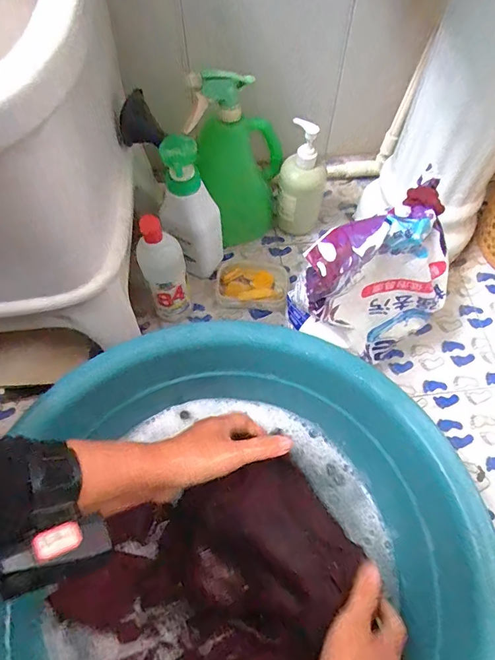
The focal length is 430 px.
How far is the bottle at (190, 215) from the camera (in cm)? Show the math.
Opposite edges: (163, 139), (210, 276)
Real size ~ 20.7 cm
Size in the image = sqrt((210 - 163)**2 + (276 - 139)**2) = 145 px
Depth = focal length * real size / size in the image = 430 * 20.7 / 145 = 61.4 cm
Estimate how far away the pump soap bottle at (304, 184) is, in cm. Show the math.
Opposite edges: (316, 124), (290, 235)
Real size ~ 18.3 cm
Size in the image = sqrt((316 - 290)**2 + (235 - 124)**2) = 114 px
Depth = focal length * real size / size in the image = 430 * 18.3 / 114 = 69.0 cm
